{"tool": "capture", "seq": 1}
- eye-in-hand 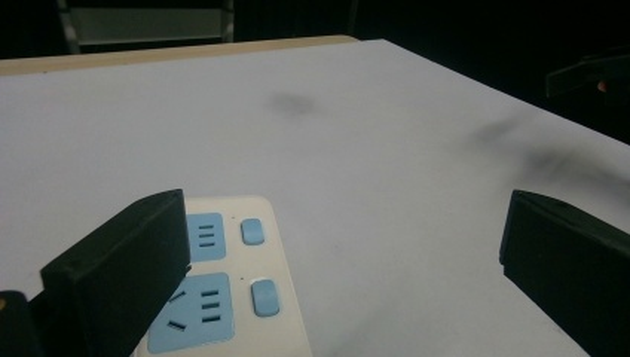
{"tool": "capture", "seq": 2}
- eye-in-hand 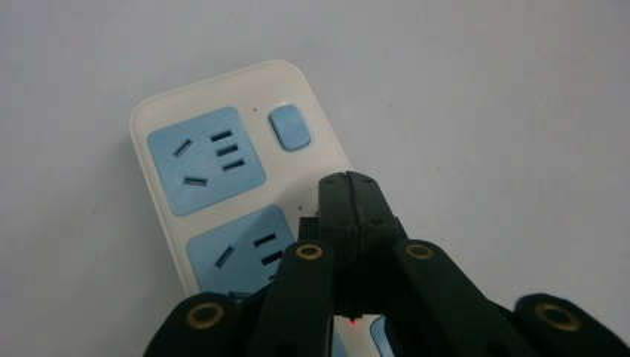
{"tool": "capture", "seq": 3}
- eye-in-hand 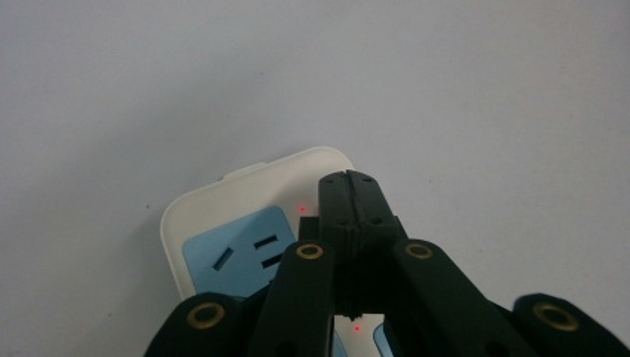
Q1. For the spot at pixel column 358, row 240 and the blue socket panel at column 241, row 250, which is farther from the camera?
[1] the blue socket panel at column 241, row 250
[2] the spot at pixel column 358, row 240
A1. [1]

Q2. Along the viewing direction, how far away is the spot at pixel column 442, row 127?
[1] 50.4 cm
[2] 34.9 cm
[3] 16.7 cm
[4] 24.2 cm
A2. [3]

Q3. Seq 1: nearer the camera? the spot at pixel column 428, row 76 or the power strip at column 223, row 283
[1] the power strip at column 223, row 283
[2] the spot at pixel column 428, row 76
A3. [1]

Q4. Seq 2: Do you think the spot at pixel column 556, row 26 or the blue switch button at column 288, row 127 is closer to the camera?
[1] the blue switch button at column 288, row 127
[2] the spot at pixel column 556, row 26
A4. [1]

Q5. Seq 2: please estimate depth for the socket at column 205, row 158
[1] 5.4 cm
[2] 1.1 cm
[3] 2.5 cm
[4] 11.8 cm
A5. [4]

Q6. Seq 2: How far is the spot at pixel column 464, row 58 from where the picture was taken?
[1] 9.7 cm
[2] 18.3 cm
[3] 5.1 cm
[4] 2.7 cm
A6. [2]

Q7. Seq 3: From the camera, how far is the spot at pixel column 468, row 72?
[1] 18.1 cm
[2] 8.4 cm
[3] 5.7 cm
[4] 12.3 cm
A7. [1]

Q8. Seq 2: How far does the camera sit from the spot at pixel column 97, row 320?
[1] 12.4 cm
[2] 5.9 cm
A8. [1]

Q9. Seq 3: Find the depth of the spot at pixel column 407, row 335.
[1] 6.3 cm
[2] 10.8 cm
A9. [1]

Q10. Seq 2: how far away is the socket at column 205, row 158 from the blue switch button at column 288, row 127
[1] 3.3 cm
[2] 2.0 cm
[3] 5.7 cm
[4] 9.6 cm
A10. [1]

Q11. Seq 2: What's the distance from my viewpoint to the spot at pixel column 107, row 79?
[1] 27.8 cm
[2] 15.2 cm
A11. [2]

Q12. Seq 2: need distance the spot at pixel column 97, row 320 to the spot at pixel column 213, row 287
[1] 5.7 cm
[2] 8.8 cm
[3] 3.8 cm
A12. [1]

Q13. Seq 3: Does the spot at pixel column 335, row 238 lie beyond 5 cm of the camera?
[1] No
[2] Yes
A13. [2]

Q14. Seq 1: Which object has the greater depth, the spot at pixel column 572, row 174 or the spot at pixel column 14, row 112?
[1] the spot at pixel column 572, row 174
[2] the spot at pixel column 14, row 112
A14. [1]

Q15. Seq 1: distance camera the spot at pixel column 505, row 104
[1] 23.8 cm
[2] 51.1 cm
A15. [2]

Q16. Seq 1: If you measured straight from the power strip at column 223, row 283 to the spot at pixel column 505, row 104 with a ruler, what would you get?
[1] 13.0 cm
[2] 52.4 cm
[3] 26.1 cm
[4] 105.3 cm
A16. [2]

